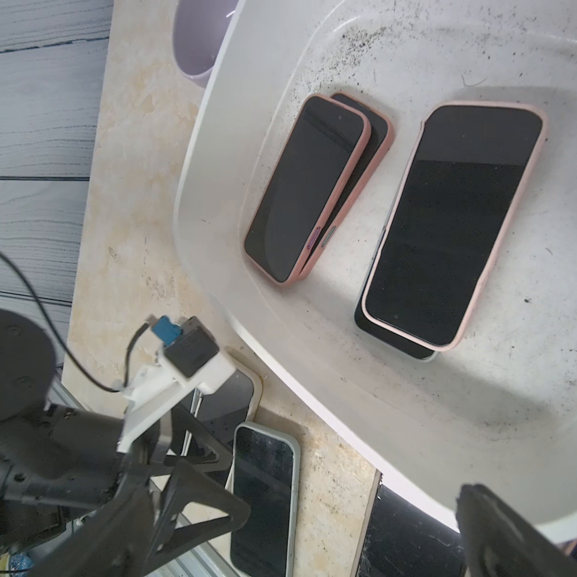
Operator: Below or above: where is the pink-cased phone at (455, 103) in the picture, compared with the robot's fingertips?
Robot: above
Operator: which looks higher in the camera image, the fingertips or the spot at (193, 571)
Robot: the fingertips
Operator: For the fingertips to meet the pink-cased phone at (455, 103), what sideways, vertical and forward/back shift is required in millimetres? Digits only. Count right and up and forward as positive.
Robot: [103, 104, 203]
